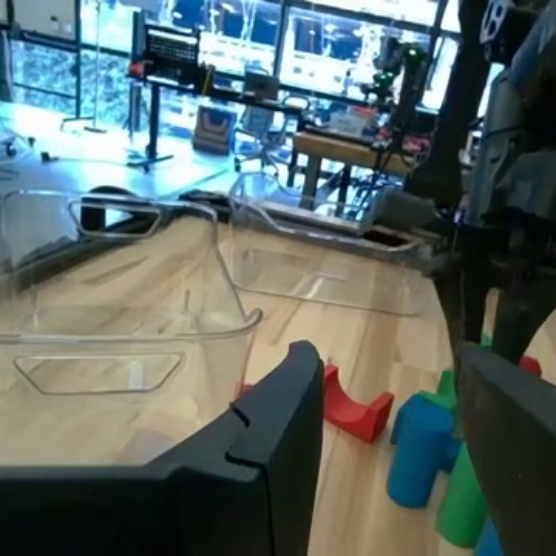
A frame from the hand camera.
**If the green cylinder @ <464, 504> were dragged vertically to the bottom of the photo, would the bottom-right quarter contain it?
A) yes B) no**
A

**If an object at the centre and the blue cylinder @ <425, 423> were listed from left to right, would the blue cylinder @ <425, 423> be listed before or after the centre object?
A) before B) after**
B

